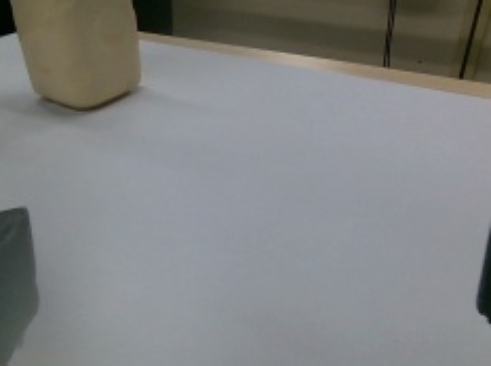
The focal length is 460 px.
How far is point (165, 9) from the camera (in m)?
1.31
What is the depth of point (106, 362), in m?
0.18
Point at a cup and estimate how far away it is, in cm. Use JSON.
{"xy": [70, 1], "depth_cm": 34.4}
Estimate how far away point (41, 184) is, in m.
0.30
